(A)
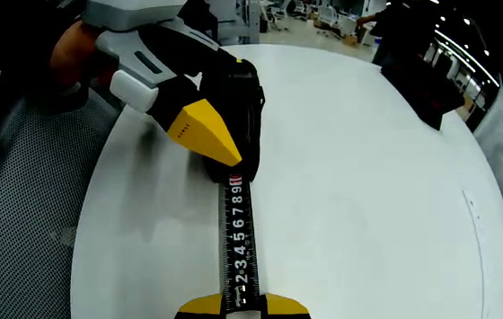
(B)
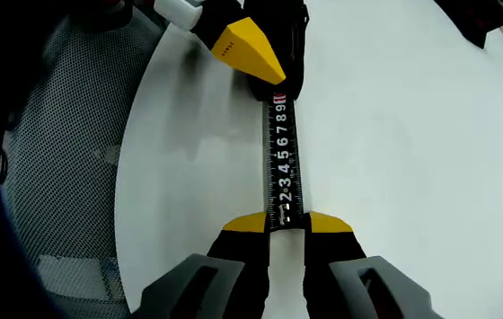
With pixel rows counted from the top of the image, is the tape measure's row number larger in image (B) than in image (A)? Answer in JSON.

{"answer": "no"}

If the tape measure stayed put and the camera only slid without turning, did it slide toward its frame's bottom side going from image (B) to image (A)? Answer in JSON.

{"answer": "no"}

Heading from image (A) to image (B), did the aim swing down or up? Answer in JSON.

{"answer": "down"}

